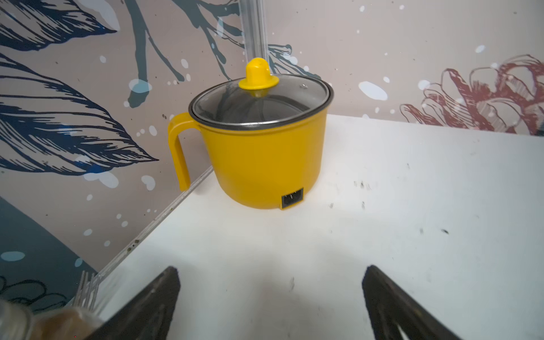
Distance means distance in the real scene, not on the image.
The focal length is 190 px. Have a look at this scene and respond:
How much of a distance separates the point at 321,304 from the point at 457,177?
261mm

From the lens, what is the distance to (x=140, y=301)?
70 mm

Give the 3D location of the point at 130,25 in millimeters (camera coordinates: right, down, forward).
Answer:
(-180, -169, 245)

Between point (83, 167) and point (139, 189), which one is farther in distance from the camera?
point (139, 189)

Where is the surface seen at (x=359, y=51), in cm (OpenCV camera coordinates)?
(18.6, -22.6, 40.1)

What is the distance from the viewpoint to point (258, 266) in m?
0.201

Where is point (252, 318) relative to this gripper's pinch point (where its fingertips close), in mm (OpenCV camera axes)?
(-17, 74, 71)

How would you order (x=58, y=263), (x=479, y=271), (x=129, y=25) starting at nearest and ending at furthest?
(x=479, y=271)
(x=58, y=263)
(x=129, y=25)

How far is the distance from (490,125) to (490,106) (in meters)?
0.036

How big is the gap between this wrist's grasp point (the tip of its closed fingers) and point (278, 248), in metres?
0.125

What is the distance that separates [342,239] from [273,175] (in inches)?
4.06

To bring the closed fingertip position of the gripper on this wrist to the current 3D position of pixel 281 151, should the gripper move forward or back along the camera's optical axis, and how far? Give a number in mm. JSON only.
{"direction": "forward", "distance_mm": 97}

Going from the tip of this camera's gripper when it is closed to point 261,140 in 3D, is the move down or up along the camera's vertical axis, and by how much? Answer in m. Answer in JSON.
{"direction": "up", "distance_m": 0.073}

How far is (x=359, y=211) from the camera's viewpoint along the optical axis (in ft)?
0.797

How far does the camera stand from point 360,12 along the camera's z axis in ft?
1.210

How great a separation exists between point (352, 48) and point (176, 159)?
40.4 cm

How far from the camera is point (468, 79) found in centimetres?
35.1

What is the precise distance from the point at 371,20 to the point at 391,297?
0.453m

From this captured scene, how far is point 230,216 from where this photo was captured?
0.255m

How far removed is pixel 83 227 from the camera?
0.231 meters

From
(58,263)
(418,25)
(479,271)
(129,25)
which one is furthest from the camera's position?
(418,25)

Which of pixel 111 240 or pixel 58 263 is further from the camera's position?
pixel 111 240

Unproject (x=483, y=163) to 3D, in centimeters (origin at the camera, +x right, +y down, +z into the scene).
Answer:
(32.2, -0.4, 28.8)

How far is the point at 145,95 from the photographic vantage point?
0.894 feet

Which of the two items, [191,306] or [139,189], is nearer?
[191,306]

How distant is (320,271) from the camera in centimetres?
19.2

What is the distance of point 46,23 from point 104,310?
265 millimetres
